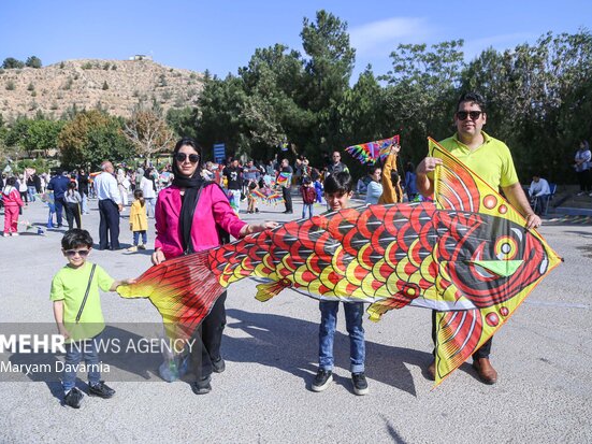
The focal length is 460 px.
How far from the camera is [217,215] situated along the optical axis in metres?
3.75

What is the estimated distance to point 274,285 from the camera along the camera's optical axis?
3.65m

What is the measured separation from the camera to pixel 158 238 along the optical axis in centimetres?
389

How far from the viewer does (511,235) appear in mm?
3518

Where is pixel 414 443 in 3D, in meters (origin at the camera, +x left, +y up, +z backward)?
(-0.77, -1.43, -2.98)

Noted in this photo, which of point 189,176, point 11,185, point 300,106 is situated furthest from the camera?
point 300,106

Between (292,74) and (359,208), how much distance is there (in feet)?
99.2

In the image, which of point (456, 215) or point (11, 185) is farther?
point (11, 185)

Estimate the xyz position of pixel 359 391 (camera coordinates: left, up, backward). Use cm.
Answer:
(-49, -132, -357)

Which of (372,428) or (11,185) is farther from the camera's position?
(11,185)

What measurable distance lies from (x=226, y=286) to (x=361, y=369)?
125 cm

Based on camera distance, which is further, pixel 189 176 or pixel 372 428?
pixel 189 176

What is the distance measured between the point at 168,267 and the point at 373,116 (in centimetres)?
2235

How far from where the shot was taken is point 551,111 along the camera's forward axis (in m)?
16.7

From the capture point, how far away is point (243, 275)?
361 cm

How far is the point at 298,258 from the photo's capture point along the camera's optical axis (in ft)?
11.8

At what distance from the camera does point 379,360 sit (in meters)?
4.16

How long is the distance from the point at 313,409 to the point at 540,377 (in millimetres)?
1883

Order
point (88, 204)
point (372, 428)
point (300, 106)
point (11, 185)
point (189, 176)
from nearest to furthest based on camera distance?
point (372, 428) → point (189, 176) → point (11, 185) → point (88, 204) → point (300, 106)

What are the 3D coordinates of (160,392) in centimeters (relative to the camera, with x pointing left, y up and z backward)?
(111, -140, -376)

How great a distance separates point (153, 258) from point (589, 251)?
8.04 meters

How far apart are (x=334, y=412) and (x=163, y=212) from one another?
80.2 inches

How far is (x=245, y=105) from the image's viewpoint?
3260 cm
